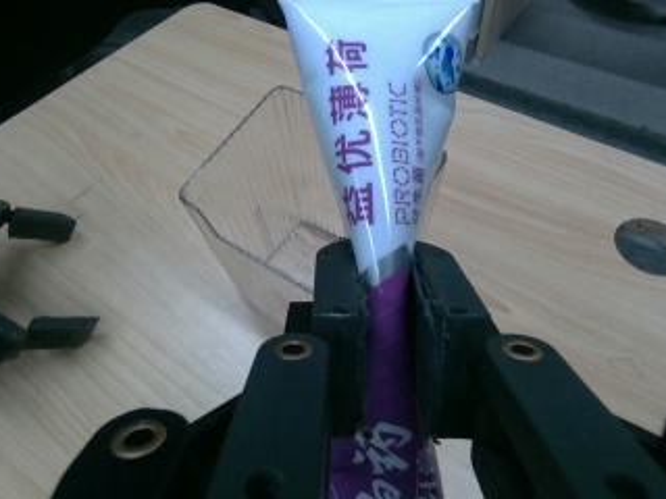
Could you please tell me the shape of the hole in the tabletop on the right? Round.
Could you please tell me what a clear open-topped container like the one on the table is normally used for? It is normally used for holding or storing small items.
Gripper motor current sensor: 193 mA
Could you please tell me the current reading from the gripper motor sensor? The gripper motor current reading is 193 mA.
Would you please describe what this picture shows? A black robotic gripper holds a white and purple tube above a light wooden table, with a clear plastic container behind it.
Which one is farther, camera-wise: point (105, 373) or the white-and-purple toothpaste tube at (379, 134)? Point (105, 373)
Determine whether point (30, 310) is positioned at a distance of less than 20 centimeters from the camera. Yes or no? No
